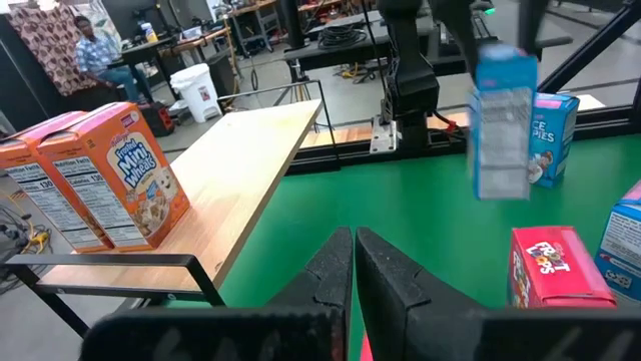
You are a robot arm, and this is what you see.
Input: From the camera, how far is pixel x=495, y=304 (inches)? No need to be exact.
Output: The depth is 13 inches.
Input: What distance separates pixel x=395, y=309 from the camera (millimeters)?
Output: I'd estimate 64 millimeters.
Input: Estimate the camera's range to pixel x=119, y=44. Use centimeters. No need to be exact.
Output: Around 365 centimeters.
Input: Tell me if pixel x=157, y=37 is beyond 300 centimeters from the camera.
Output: Yes.
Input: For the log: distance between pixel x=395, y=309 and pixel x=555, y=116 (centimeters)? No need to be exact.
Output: I'd say 46 centimeters.
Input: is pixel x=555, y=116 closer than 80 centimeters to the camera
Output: Yes.
